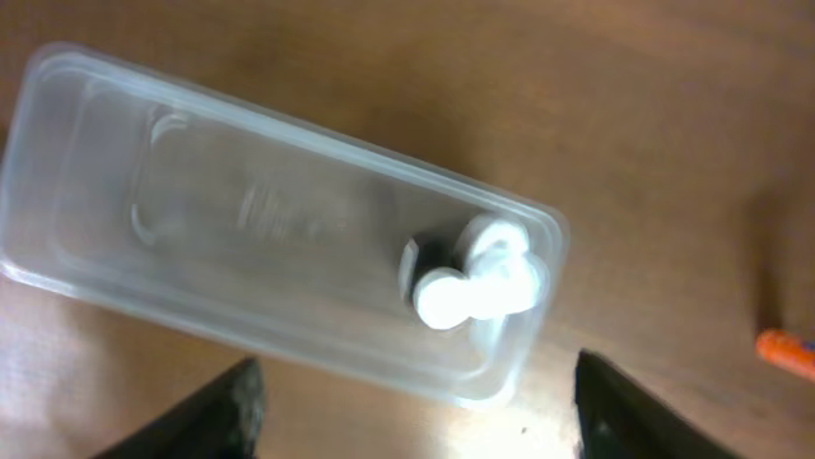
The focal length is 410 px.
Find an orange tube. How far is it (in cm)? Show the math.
Location: (782, 348)
Endpoints: (782, 368), (795, 337)
Apparent size = sqrt((795 - 782)^2 + (368 - 337)^2) = 34 px
Actual size: about 2.9 cm
Depth = focal length * actual size / apparent size = 410 * 2.9 / 34 = 35.0 cm
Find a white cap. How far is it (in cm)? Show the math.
Location: (442, 291)
Endpoints: (441, 268), (441, 329)
Apparent size = 329 - 268 = 61 px
Actual size: about 3.5 cm
Depth = focal length * actual size / apparent size = 410 * 3.5 / 61 = 23.5 cm
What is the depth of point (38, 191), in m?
0.33
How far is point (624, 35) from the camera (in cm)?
34.3
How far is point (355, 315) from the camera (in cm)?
35.1
